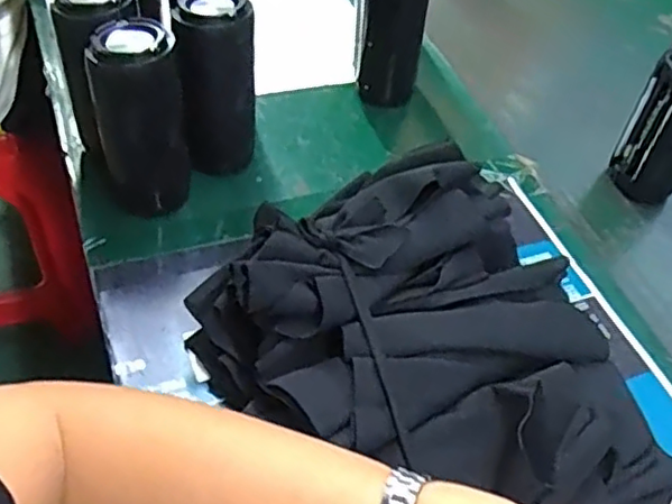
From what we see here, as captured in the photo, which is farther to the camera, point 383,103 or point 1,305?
point 1,305

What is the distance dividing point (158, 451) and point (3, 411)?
68 millimetres

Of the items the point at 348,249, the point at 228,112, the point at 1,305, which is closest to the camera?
the point at 348,249

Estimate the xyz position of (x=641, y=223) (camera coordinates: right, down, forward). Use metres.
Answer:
(0.273, -0.025, 0.654)

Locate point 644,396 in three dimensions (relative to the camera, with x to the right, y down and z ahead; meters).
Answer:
(0.217, 0.102, 0.516)

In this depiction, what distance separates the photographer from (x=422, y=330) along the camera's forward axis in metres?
0.436

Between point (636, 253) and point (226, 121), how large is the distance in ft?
1.192

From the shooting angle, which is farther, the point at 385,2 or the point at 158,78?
the point at 385,2

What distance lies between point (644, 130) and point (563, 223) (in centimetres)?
10.2

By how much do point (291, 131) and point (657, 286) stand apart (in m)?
0.337

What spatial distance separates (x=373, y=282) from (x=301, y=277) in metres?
0.046

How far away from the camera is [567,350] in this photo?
45.0 centimetres

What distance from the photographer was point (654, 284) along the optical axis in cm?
59.8

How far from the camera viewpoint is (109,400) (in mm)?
318

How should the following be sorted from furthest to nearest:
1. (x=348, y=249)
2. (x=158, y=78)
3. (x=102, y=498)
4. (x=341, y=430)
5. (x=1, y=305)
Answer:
1. (x=1, y=305)
2. (x=158, y=78)
3. (x=348, y=249)
4. (x=341, y=430)
5. (x=102, y=498)

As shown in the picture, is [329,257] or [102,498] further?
[329,257]

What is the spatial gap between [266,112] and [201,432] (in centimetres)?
40.7

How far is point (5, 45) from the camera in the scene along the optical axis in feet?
2.931

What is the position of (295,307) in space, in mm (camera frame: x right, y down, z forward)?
(-24, 33, 425)

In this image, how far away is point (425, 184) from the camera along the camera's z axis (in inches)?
18.38

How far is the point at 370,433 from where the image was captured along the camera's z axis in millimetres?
398

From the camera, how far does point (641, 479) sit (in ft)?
1.353

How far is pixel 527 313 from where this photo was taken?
1.489ft
